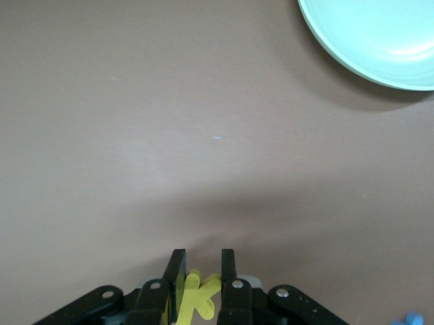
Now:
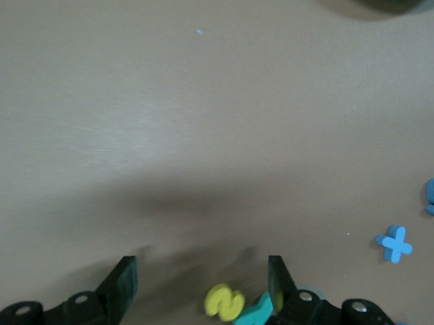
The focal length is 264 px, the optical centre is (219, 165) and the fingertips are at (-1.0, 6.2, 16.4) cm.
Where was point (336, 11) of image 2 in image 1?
[347, 105]
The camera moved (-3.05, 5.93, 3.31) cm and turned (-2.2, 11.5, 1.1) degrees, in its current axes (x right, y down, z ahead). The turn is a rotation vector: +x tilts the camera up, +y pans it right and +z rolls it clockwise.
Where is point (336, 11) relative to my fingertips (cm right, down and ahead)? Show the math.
In image 1: (347, 105)
Lens distortion: small
With the camera's turn undone = (347, 105) rotated by (2.2, -11.5, -1.1) degrees = (286, 97)
Disparity in y = 97 - 11 = 86 px
Pixels from centre = 97 - 165 = -68 px
Depth = (focal length * move down - pixels from centre * move ahead) / disparity = (264 * 5.93 - (-68) * 3.31) / 86 = (1565.52 - (-225.08)) / 86 = 1790.6 / 86 = 20.8 cm
Right of the camera: about 9.4 cm
Down from the camera: about -12.3 cm
Offset = (right, down, depth) - fingertips = (9.4, -12.3, 20.8) - (-1.0, 6.2, 16.4) = (10.4, -18.5, 4.4) cm
Is that point where the fingertips would close? no
